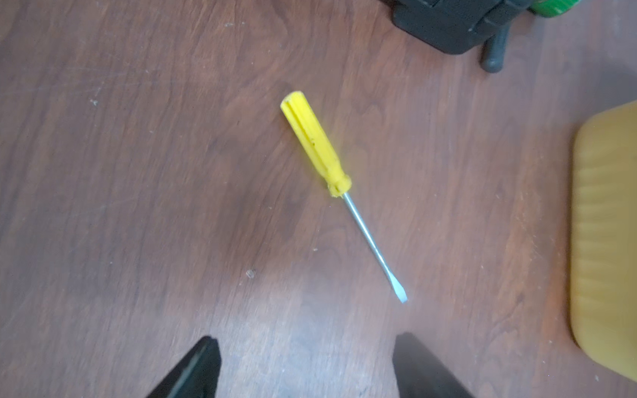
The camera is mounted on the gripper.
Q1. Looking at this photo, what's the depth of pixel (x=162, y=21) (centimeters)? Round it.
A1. 15 cm

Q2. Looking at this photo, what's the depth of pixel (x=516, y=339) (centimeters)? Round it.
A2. 23 cm

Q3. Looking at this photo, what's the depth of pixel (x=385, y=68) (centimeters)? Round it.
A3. 20 cm

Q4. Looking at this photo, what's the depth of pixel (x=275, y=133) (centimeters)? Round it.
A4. 17 cm

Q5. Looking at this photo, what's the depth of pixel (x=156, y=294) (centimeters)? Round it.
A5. 15 cm

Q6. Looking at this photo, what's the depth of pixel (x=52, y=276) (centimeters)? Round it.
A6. 13 cm

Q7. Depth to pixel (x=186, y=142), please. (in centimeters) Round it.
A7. 15 cm

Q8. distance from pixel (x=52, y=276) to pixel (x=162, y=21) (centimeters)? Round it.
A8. 15 cm

